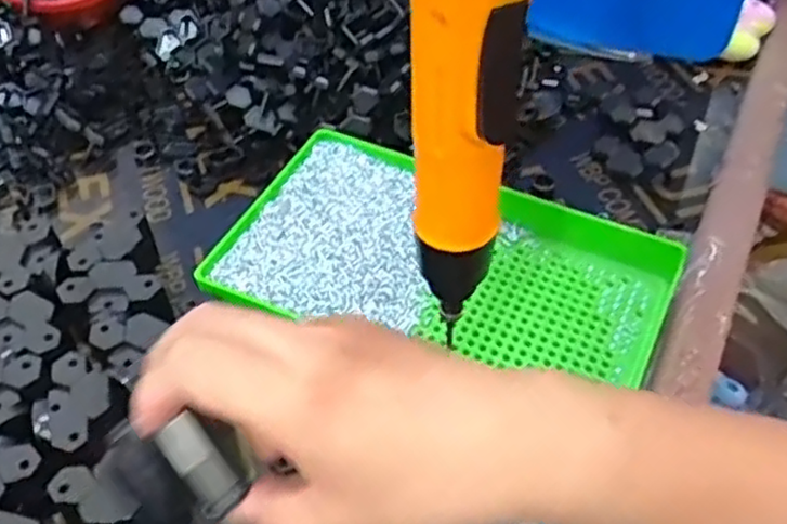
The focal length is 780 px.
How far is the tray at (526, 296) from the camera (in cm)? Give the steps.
Endpoints: (246, 211), (658, 345)
Physical size ≈ 25.4 cm
Size in the image = √((658 − 246)² + (345 − 211)²) = 433 px
Distance = focal length × physical size / size in the image = 780 × 25.4 / 433 = 45.8 cm
